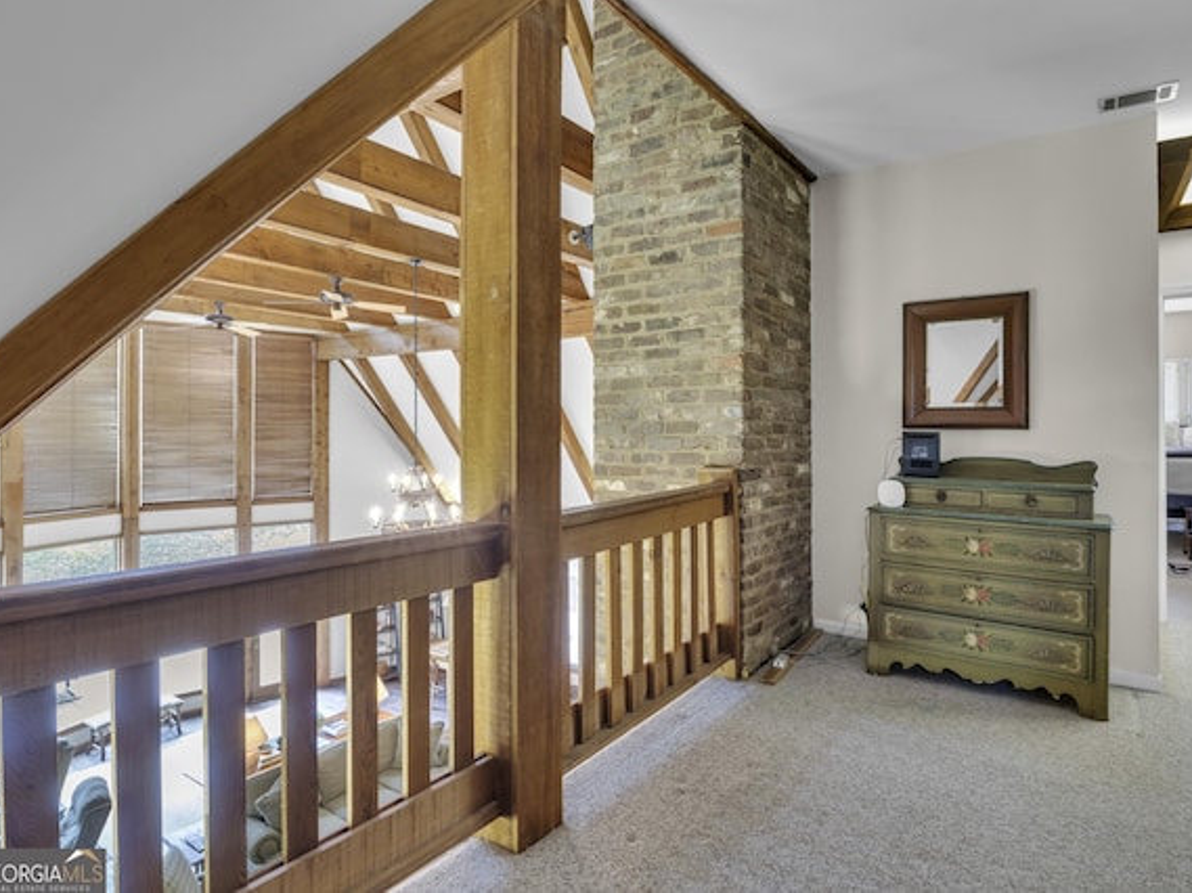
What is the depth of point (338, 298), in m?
5.33
